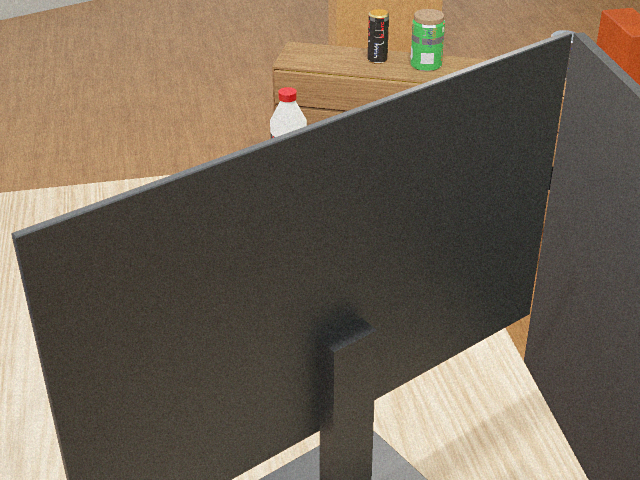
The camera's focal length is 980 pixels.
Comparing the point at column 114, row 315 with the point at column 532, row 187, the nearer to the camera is the point at column 114, row 315.
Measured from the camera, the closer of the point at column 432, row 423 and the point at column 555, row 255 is the point at column 432, row 423.
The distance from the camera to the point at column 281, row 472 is 46.9 in.
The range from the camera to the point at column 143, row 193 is 30.1 in.
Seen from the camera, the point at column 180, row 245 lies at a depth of 32.0 in.
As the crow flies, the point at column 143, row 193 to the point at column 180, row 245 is 2.6 in.
